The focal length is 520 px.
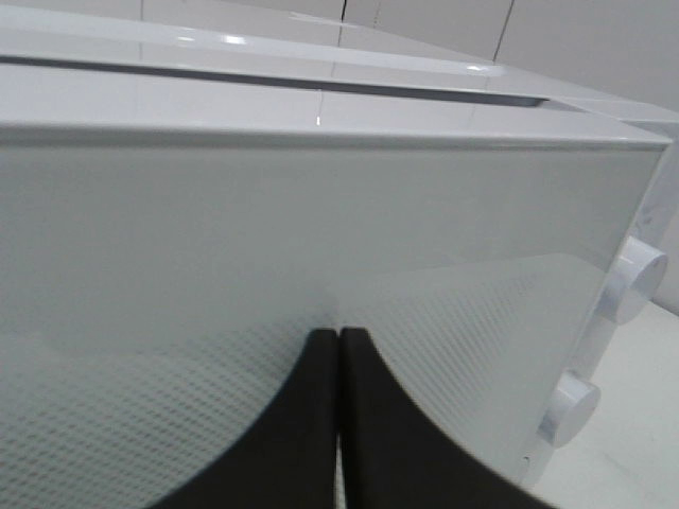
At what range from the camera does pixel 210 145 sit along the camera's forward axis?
0.294ft

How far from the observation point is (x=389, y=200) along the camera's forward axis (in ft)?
0.38

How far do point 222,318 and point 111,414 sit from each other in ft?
0.09

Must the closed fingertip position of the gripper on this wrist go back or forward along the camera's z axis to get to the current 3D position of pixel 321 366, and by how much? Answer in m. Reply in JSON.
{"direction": "back", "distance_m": 0.024}

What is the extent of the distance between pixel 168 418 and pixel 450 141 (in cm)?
8.6

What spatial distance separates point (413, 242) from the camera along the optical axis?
126 mm

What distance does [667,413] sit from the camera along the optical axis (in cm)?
42.5

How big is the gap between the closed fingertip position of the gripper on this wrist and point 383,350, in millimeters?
22

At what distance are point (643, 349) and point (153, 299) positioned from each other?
20.91 inches

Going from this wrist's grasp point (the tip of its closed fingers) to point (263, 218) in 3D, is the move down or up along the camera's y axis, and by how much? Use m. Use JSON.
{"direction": "up", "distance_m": 0.034}

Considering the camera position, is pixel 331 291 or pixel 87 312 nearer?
pixel 87 312

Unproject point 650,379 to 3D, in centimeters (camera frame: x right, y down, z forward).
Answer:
(27.4, 12.9, 46.3)

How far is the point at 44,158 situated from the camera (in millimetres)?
78

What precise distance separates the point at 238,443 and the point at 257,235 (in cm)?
4.1

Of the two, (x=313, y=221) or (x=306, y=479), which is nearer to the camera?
(x=306, y=479)

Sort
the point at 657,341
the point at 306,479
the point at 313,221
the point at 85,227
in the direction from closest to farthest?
the point at 306,479 < the point at 85,227 < the point at 313,221 < the point at 657,341

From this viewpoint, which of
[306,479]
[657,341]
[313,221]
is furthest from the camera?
[657,341]

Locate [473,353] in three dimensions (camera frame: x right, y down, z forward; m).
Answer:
(0.042, 0.038, 0.163)

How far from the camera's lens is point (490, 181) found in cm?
13.1

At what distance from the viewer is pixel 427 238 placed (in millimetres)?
128

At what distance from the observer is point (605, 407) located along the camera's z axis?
422 mm

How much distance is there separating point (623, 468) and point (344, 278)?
0.35 metres

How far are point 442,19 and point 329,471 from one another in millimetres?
776

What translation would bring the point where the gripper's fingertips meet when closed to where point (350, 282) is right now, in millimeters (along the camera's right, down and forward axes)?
(3, -20, 0)

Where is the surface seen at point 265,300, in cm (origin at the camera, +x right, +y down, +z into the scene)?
(-1.5, 1.5, 11.1)

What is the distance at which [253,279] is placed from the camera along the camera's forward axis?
0.349 ft

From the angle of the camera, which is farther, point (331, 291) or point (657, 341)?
point (657, 341)
